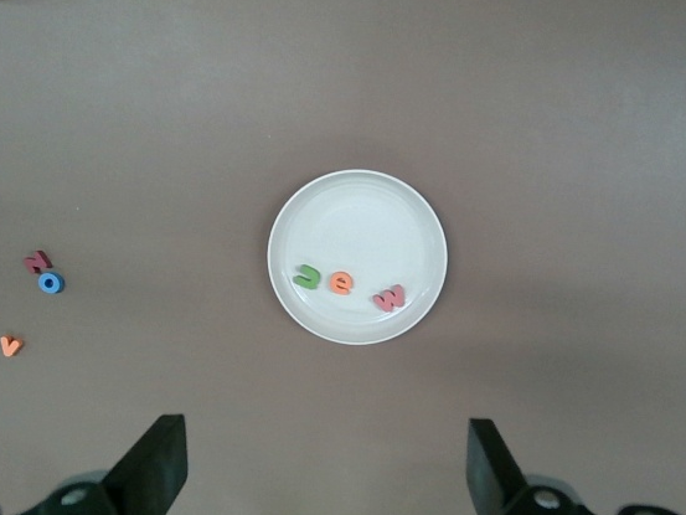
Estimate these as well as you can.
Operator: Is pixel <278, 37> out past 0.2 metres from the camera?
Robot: yep
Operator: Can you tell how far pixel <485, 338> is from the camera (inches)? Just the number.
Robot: 22
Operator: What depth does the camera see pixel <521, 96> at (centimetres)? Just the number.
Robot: 50
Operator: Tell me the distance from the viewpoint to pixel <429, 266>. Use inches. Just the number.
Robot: 21
